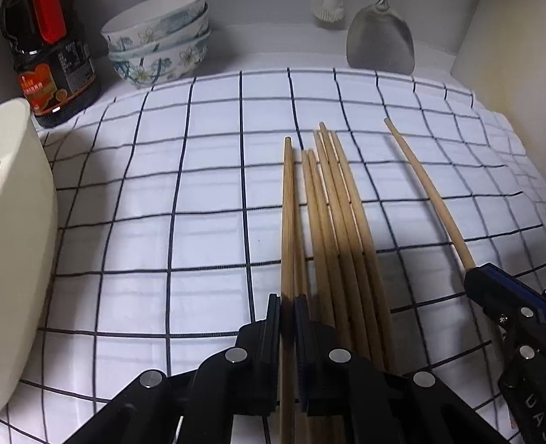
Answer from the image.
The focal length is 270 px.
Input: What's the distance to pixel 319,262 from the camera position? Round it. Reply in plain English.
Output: Estimated at 0.15 metres.
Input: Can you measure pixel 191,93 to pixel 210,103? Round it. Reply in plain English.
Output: About 0.03 metres, straight-line.
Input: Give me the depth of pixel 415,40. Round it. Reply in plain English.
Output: It's 0.33 metres away.
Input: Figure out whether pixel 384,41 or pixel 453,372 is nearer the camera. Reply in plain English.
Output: Pixel 453,372.
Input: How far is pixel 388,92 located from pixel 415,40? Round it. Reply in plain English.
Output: Approximately 0.20 metres.
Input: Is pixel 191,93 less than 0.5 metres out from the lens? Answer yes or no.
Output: Yes.
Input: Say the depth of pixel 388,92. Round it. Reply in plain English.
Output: The depth is 0.25 metres.
